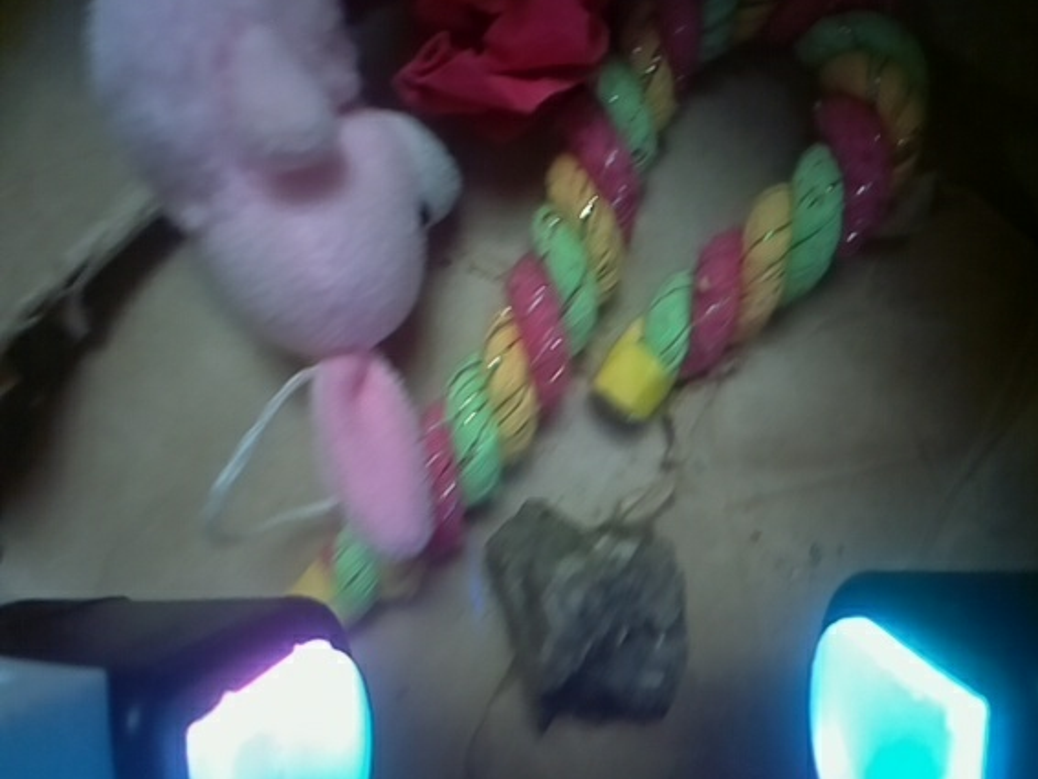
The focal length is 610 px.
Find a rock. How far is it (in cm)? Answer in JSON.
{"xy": [593, 598], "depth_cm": 8.6}
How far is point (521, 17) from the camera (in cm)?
8.8
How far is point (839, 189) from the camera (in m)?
0.09
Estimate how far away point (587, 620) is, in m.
0.09
